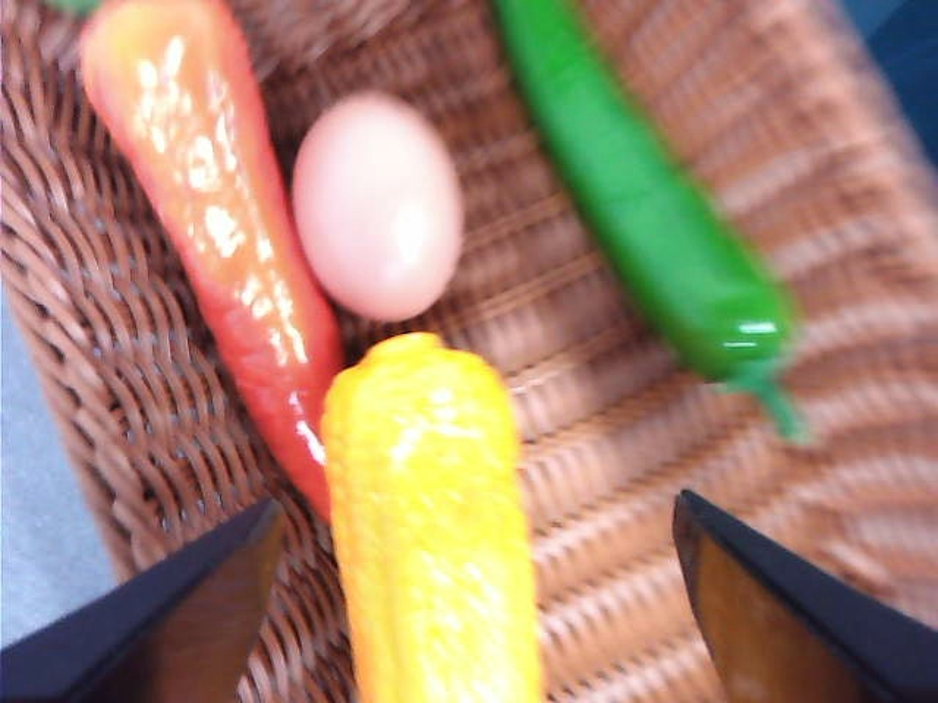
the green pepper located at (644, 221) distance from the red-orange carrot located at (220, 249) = 4.2 inches
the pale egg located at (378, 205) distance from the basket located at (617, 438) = 3.8 inches
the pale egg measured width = 1.7 inches
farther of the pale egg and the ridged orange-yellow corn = the pale egg
